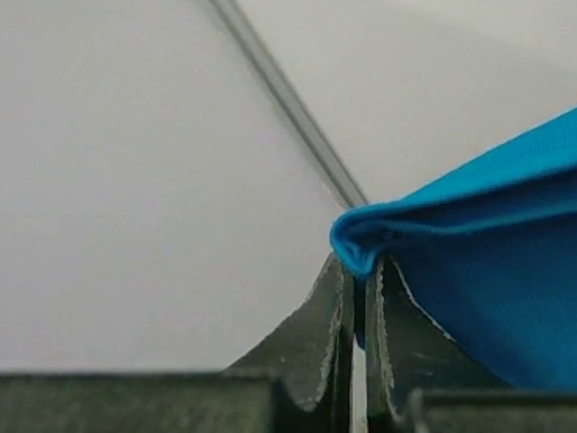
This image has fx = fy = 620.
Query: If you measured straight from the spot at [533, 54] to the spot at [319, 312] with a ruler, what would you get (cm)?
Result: 65.8cm
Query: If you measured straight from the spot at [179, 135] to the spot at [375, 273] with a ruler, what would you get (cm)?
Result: 59.6cm
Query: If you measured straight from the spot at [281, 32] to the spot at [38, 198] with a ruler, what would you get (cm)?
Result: 40.6cm
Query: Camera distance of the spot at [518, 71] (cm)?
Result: 68.2cm
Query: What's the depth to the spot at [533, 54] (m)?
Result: 0.665m
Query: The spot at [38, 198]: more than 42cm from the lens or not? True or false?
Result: true
